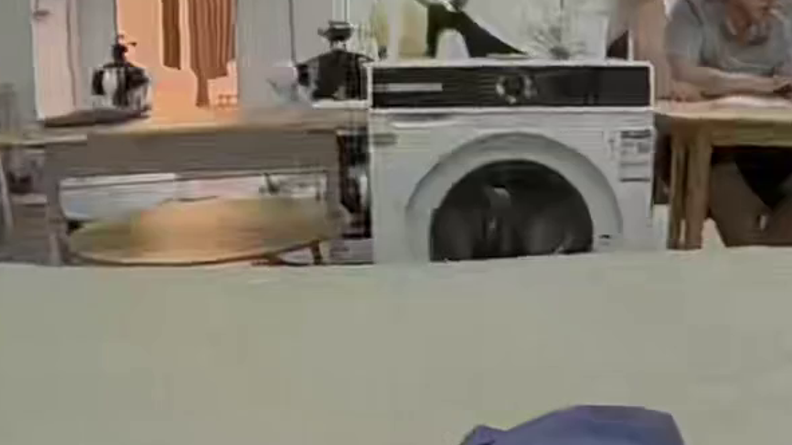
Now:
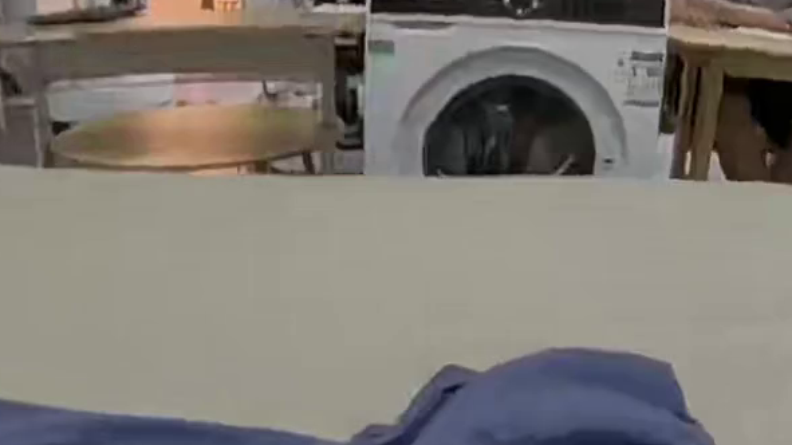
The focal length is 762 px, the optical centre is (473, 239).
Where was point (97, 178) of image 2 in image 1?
[120, 275]
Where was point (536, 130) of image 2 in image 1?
[534, 212]
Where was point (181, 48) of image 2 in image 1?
[186, 147]
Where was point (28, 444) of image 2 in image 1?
out of view
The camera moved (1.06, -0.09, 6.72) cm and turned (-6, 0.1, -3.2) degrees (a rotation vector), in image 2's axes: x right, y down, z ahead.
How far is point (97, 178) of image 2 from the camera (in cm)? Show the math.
Same point in image 1: (120, 275)
Lens distortion: too large to triangulate
Depth by eye ≈ 96.5 cm
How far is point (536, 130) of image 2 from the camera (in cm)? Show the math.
Same point in image 1: (534, 212)
Lens distortion: small
Corrected for the turn = (534, 212) rotated by (6, -0.1, 3.2) degrees = (537, 135)
Shift in y = 135 - 130 = 5 px, too small to triangulate
Depth by eye ≈ 151.5 cm
